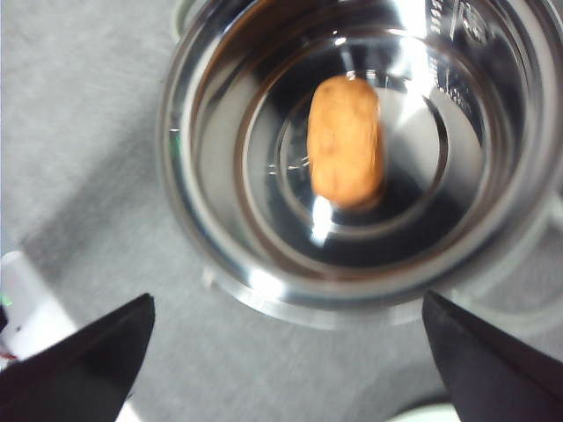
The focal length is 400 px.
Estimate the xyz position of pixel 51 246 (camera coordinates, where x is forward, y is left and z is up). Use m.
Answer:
(0.443, 0.263, -0.041)

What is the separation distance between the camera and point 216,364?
1.196ft

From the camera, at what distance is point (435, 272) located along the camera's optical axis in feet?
0.66

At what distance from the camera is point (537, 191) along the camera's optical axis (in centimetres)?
19.2

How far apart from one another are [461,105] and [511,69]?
64mm

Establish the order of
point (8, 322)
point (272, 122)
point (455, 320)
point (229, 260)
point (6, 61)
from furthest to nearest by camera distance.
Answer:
point (6, 61), point (8, 322), point (272, 122), point (229, 260), point (455, 320)

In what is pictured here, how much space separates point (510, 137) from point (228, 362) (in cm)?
28.8

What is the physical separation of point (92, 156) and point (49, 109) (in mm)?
95

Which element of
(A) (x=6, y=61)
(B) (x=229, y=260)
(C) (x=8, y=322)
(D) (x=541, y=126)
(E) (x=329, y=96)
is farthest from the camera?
(A) (x=6, y=61)

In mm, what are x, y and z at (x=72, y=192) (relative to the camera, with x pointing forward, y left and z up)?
(447, 242, 20)

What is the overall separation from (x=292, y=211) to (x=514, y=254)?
0.565 feet

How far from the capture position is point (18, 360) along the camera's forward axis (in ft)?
1.42

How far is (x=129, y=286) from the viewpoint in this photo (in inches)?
15.94

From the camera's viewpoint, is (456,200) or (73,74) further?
(73,74)

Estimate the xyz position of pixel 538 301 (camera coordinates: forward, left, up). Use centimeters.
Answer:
(29.8, -18.6, -6.8)

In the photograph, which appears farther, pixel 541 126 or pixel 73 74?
pixel 73 74

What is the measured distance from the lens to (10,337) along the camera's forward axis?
43.9 cm

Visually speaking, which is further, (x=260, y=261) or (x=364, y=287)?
(x=260, y=261)

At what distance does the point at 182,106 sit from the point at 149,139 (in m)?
0.17

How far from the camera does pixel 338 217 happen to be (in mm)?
324

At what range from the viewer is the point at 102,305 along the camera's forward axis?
0.41 m

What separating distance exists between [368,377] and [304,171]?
17.5cm

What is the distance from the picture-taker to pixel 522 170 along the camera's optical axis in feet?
0.66
